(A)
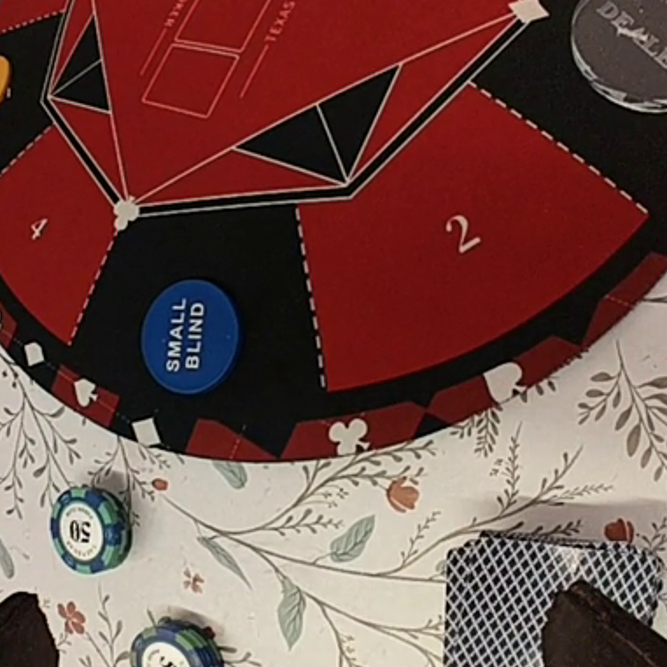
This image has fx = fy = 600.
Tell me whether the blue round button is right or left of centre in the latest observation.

Left

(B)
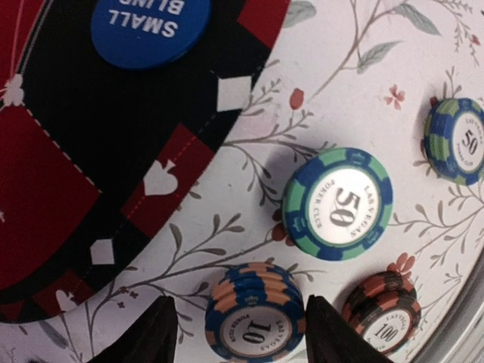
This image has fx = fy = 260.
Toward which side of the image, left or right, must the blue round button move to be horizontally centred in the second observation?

Right

